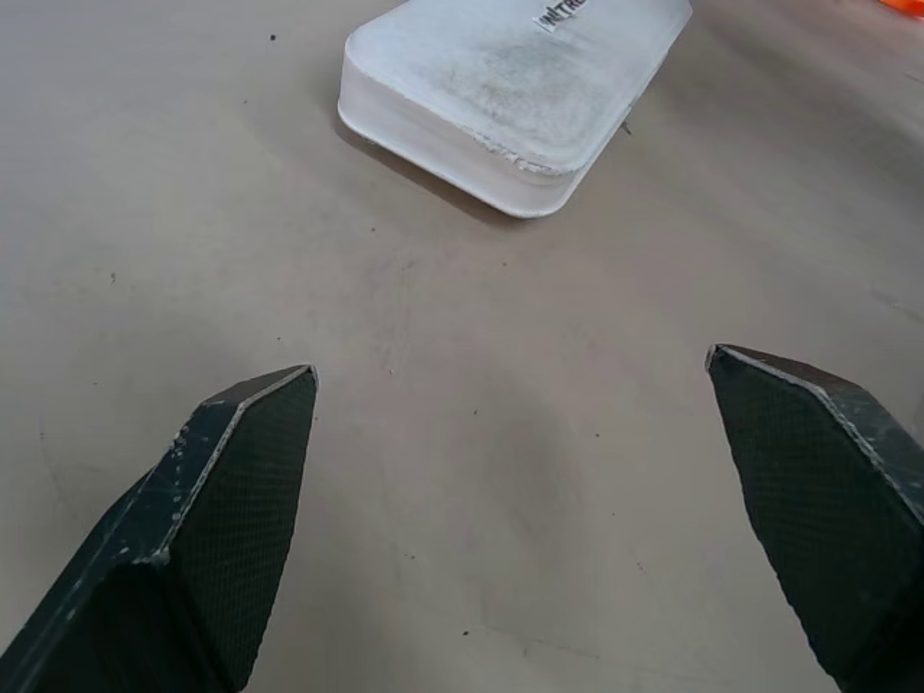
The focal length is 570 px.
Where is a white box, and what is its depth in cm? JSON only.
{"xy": [511, 78], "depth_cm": 17.8}
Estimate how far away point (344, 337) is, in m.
0.14
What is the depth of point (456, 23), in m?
0.19
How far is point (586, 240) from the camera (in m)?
0.19
